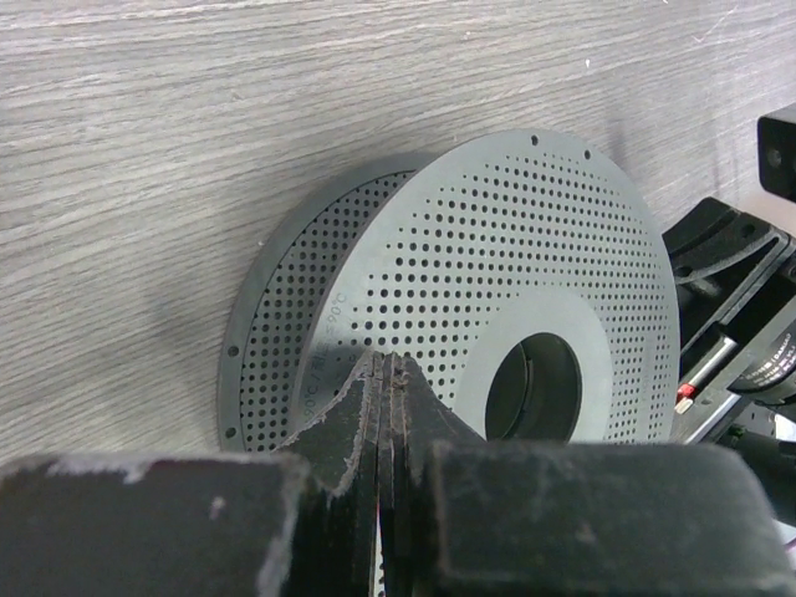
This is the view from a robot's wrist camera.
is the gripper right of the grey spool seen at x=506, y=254 No.
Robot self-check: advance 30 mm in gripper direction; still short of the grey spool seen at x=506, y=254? Yes.
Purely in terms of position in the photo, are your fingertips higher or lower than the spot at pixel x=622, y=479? Higher.
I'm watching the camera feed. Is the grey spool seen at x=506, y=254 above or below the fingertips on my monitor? Above.
